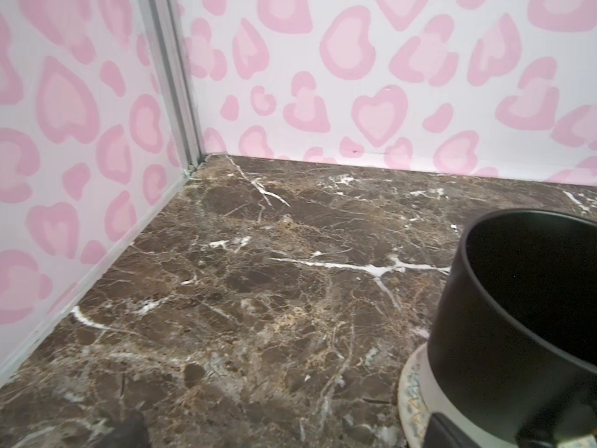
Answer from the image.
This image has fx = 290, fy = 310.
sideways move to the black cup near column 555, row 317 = 14.9 centimetres to the right.
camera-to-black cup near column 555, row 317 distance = 16.0 centimetres.
